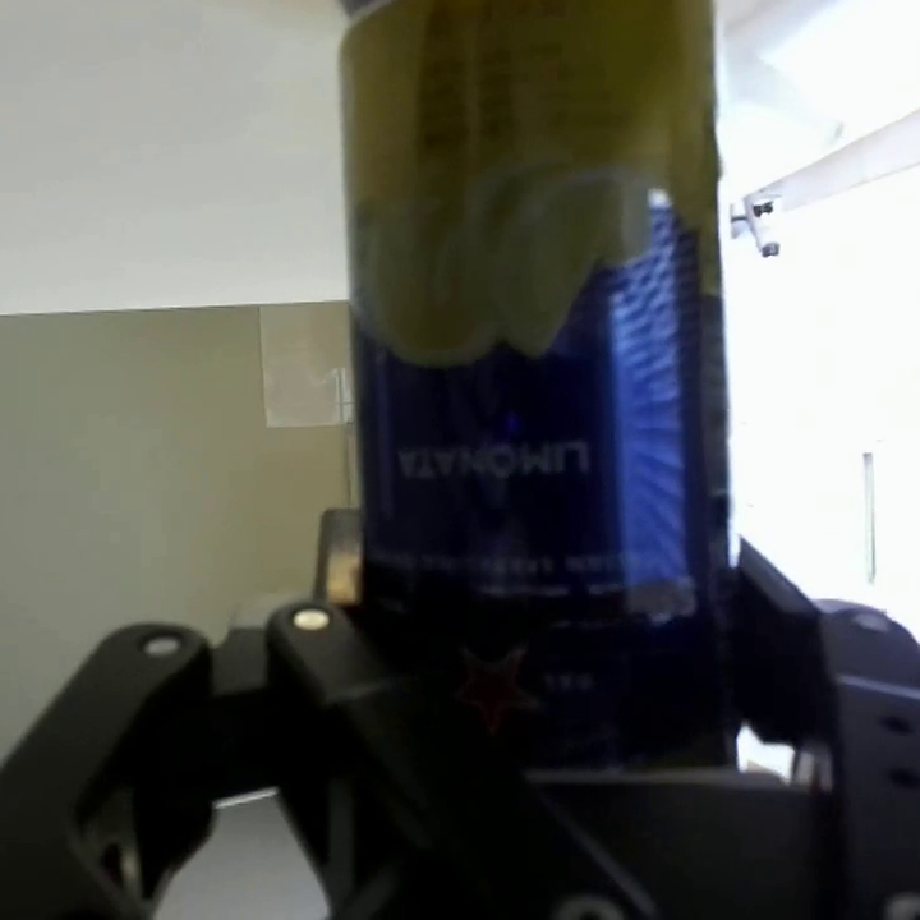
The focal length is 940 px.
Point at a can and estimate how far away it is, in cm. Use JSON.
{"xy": [529, 104], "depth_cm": 12.1}
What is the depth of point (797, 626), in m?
0.128
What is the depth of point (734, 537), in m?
0.133
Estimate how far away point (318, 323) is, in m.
2.435
